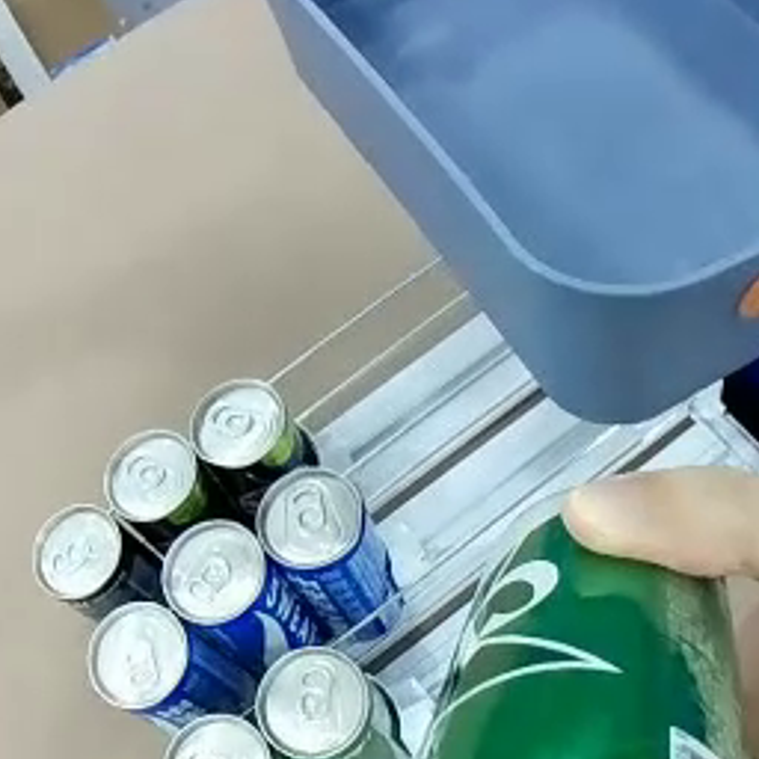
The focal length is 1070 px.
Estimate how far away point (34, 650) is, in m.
0.638
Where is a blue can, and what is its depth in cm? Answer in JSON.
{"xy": [229, 594], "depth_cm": 48.8}
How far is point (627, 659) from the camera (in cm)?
15.6
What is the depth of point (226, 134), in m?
0.775
